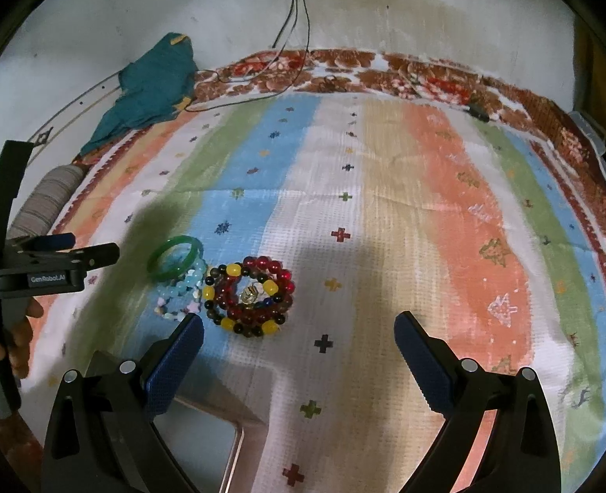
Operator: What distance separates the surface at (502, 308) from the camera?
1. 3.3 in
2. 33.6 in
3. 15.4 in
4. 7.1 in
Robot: 4
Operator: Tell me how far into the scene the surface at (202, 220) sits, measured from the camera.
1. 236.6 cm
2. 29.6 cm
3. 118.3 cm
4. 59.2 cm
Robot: 2
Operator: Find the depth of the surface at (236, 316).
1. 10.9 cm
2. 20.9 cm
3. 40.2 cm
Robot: 2
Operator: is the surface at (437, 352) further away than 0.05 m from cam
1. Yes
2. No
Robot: 1
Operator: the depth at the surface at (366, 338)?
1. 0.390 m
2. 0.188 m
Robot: 2
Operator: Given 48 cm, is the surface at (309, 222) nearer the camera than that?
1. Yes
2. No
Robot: 1
